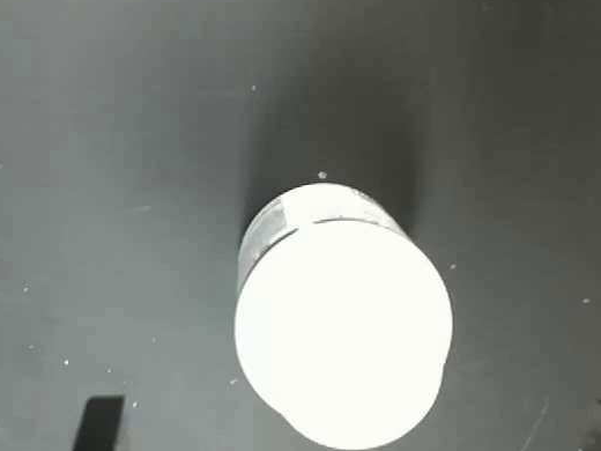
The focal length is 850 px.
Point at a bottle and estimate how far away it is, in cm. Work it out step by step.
Pixel: (343, 315)
Endpoints: (259, 396), (413, 242)
Size in pixels = √((413 − 259)² + (396 − 242)²) = 218 px
Physical size ≈ 5.5 cm
Distance = focal length × physical size ÷ size in pixels = 850 × 5.5 ÷ 218 = 21.4 cm
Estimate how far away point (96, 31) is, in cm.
27.0
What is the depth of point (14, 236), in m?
0.294
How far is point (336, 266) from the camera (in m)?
0.214
